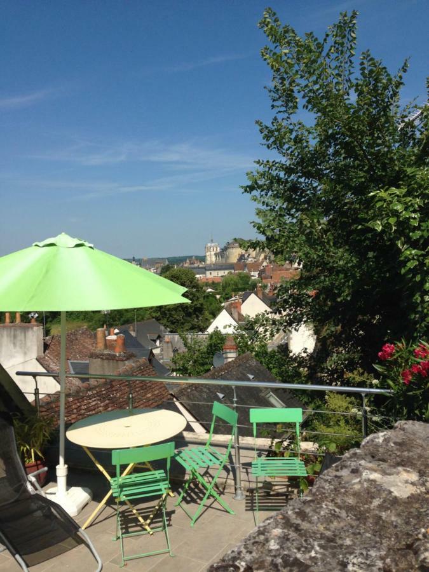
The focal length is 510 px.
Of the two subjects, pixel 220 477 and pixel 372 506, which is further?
pixel 220 477

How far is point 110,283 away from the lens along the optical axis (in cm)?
415

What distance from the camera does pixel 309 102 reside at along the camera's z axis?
27.4 ft

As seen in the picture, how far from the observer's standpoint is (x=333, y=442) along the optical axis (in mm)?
4707

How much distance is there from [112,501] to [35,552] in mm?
1434

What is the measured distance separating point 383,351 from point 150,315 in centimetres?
6716

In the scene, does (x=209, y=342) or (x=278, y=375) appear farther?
(x=209, y=342)

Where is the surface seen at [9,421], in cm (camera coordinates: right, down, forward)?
(-164, 108, 411)

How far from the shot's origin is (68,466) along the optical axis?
5277 mm

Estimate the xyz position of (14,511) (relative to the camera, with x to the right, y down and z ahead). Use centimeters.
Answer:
(-140, 158, 360)

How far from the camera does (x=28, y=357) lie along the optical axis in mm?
21219

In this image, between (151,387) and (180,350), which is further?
(180,350)

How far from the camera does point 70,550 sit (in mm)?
3289

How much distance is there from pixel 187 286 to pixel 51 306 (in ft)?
197

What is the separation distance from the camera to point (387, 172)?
773cm

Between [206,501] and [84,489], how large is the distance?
3.65 ft

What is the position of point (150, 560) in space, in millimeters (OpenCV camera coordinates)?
(-443, 1912, 3582)

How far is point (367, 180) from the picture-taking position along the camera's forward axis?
7.97m

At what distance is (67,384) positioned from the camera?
16.4m

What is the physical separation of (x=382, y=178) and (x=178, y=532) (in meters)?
5.94

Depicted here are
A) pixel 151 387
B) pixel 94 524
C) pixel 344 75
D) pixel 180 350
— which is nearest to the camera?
pixel 94 524

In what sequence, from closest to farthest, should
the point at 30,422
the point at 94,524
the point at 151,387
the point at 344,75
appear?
the point at 94,524 < the point at 30,422 < the point at 344,75 < the point at 151,387

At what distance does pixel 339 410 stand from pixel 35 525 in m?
3.58
